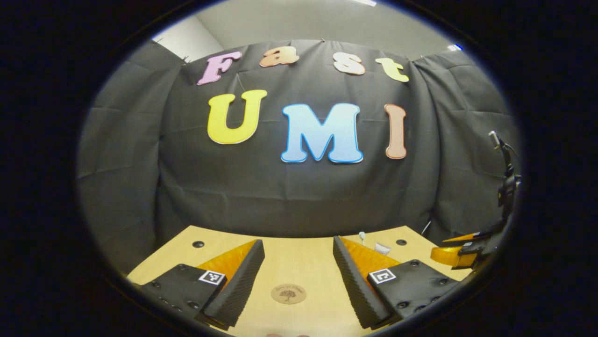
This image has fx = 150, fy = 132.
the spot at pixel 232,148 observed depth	71.4 cm
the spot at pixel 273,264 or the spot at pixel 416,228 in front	the spot at pixel 273,264
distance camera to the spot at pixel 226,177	72.2 cm
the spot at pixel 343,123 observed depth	69.5 cm
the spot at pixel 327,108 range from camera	70.6 cm
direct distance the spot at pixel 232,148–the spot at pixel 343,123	58.1 cm
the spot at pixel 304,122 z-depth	70.4 cm
